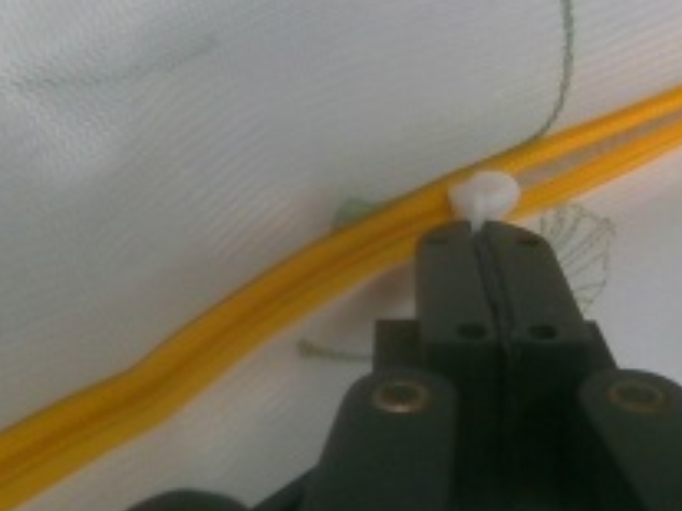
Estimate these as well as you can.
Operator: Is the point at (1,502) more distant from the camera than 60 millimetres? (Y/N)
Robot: Y
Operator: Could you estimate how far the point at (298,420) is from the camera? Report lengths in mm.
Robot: 103 millimetres
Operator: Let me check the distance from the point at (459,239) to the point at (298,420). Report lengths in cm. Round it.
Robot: 3 centimetres
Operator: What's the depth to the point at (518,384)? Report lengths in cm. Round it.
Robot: 7 centimetres
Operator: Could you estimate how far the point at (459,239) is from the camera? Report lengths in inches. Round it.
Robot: 4 inches
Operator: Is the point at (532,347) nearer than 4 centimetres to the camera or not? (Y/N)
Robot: N
